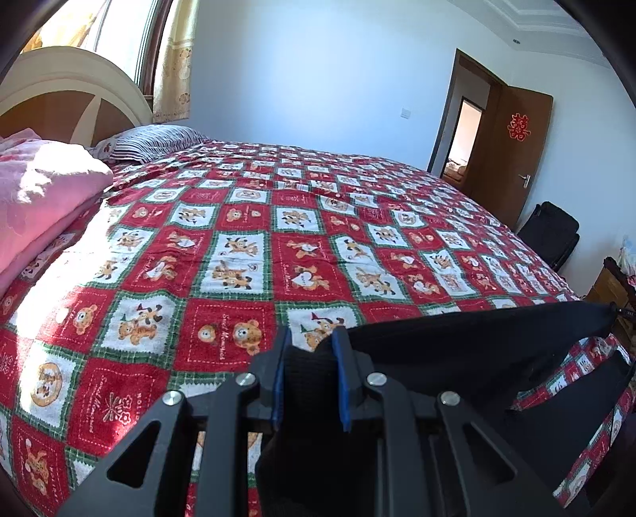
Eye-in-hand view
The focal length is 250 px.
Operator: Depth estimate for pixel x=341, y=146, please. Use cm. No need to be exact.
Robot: 201 cm.
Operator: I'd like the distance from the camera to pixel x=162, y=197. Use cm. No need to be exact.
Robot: 44 cm.
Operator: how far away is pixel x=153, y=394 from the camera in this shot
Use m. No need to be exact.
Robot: 0.15 m.
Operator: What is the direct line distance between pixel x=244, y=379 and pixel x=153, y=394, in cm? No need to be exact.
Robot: 14 cm.
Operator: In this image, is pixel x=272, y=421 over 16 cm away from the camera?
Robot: No.
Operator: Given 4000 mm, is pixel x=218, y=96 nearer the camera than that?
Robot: Yes.
